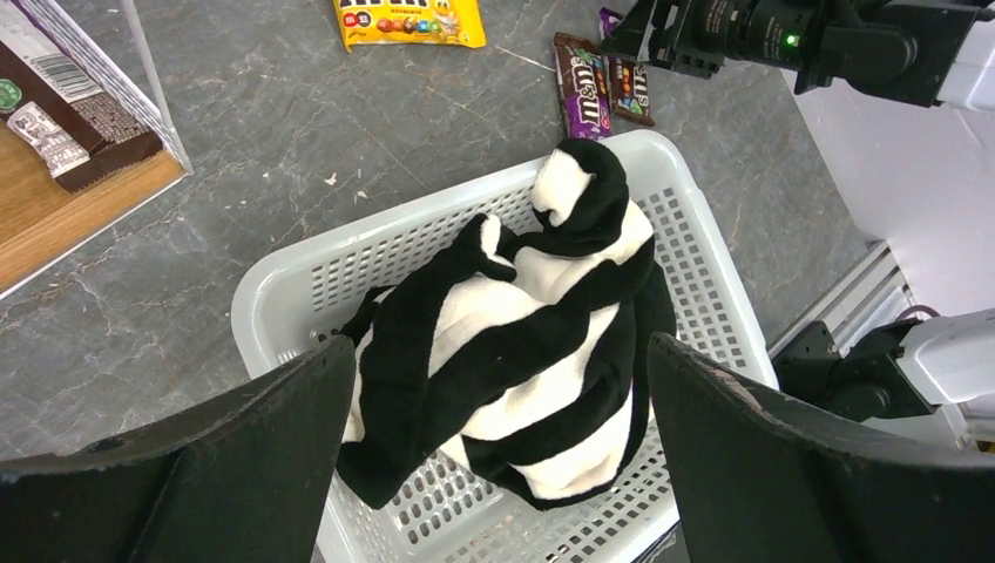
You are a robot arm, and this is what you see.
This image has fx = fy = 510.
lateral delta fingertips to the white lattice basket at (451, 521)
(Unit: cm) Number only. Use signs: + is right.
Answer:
-3.9
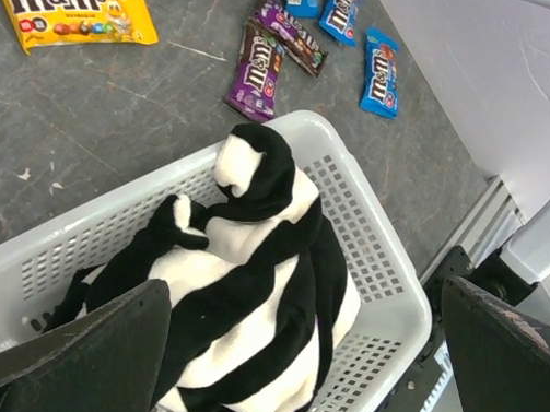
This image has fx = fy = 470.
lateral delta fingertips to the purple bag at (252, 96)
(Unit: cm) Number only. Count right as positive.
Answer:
-5.9
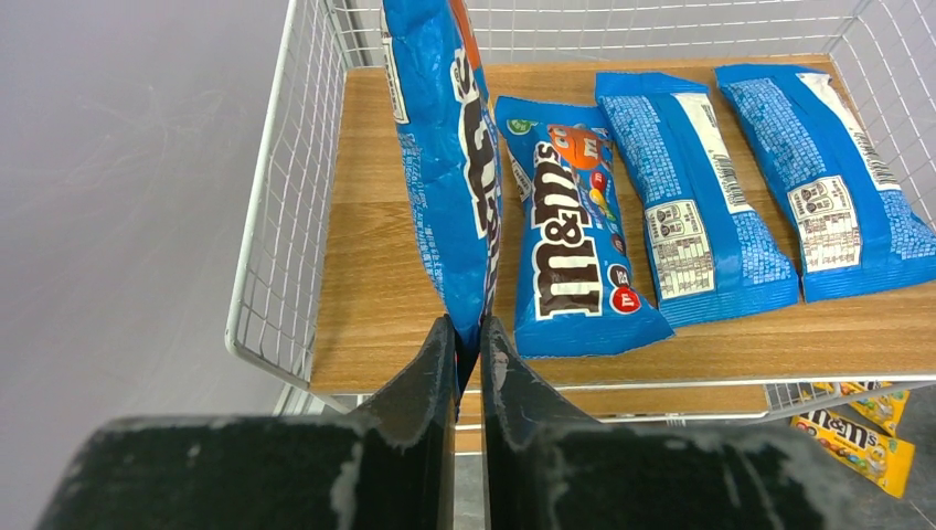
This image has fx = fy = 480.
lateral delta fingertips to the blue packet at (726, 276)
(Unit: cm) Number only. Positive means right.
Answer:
11.3
